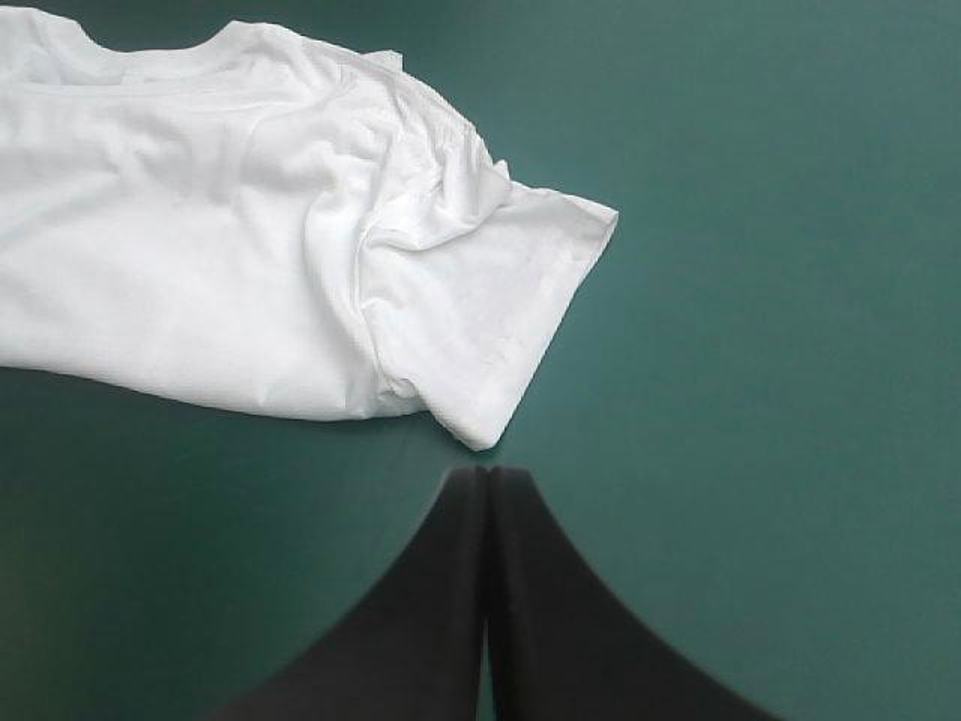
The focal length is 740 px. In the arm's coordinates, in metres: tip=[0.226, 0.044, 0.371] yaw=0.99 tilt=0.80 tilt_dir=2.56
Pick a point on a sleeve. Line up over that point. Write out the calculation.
Sleeve: at (478, 259)
Spot straight below the gripper: (477, 626)
Error right in the image ≈ -0.003 m
Error up in the image ≈ 0.217 m
Image right, in the arm's axes = (cos(yaw), sin(yaw)) = (cos(0.99), sin(0.99)) = (0.549, 0.836)
Image up, in the arm's axes = (-sin(yaw), cos(yaw)) = (-0.836, 0.549)
Move = error right * image right + error up * image up = -0.003 * (0.549, 0.836) + 0.217 * (-0.836, 0.549) = (-0.183, 0.117) m
New position = tip + move = (0.226, 0.044) + (-0.183, 0.117) = (0.043, 0.161) m
Length of the move = sqrt((-0.183)^2 + 0.117^2) = 0.217 m
Lined up already (within 0.02 m)? 0.217 >= 0.02, so no
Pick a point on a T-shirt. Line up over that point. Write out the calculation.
T-shirt: at (256, 224)
Spot straight below the gripper: (477, 626)
Error right in the image ≈ -0.146 m
Error up in the image ≈ 0.238 m
Image right, in the arm's axes = (cos(yaw), sin(yaw)) = (cos(0.99), sin(0.99)) = (0.549, 0.836)
Image up, in the arm's axes = (-sin(yaw), cos(yaw)) = (-0.836, 0.549)
Move = error right * image right + error up * image up = -0.146 * (0.549, 0.836) + 0.238 * (-0.836, 0.549) = (-0.279, 0.009) m
New position = tip + move = (0.226, 0.044) + (-0.279, 0.009) = (-0.053, 0.053) m
Length of the move = sqrt((-0.279)^2 + 0.009^2) = 0.279 m
Lined up already (within 0.02 m)? 0.279 >= 0.02, so no
